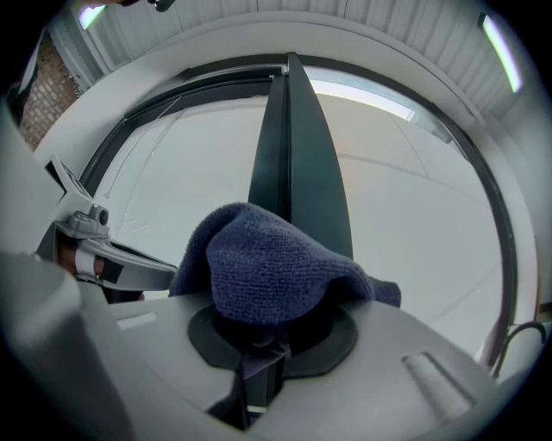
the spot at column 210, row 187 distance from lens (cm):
25.0
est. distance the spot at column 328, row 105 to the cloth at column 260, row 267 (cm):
56.6
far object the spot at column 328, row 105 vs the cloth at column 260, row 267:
spot at column 328, row 105
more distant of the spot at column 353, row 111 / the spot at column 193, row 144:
spot at column 353, row 111
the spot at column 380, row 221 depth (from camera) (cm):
21.6
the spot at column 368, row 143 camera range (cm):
29.5
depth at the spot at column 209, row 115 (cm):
35.9
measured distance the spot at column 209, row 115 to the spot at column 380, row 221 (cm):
59.1
